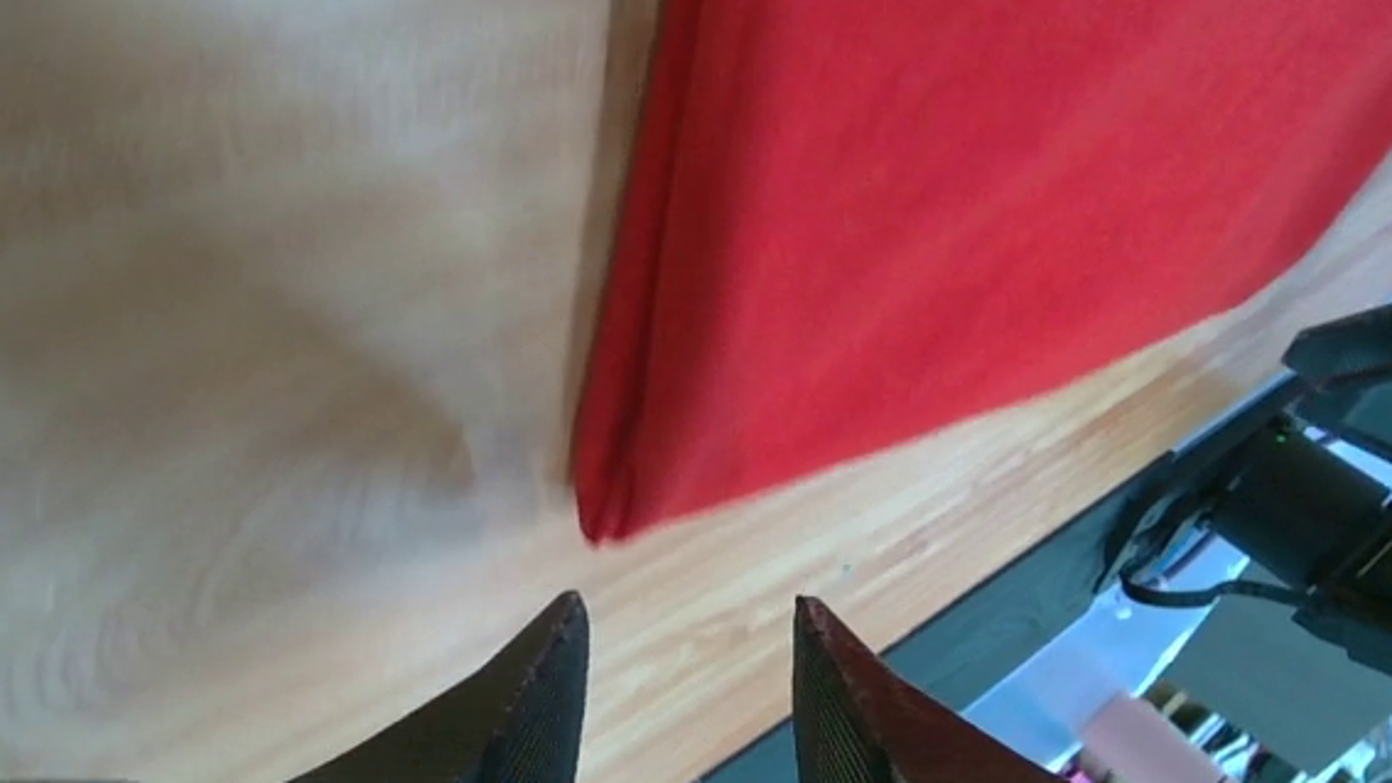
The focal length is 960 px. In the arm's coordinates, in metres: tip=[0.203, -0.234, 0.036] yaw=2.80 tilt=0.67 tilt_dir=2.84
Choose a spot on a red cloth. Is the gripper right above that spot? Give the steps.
Red cloth: pixel (968, 143)
Going straight down, the gripper lands at: (590, 521)
Offset right in the image ≈ 0.068 m
Offset up in the image ≈ 0.051 m
Image right, in the arm's axes = (cos(yaw), sin(yaw)) = (cos(2.80), sin(2.80)) = (-0.942, 0.335)
Image up, in the arm's axes = (-sin(yaw), cos(yaw)) = (-0.335, -0.942)
Move = offset right * image right + offset up * image up = 0.068 * (-0.942, 0.335) + 0.051 * (-0.335, -0.942) = (-0.081, -0.025) m
Goal = tip + move = (0.203, -0.234) + (-0.081, -0.025) = (0.122, -0.259) m
Length of the move = sqrt((-0.081)^2 + (-0.025)^2) = 0.085 m
Lined up (within 0.02 m)? 0.085 >= 0.02, so no
